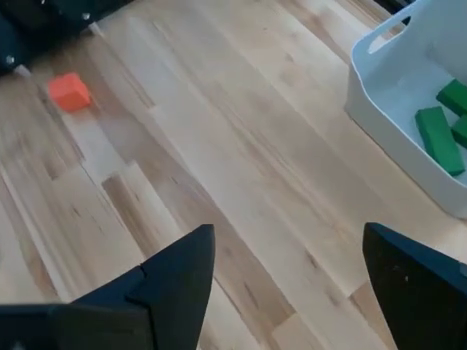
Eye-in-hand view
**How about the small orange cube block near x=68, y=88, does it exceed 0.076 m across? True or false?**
False

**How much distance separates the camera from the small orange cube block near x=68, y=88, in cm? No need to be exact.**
36 cm

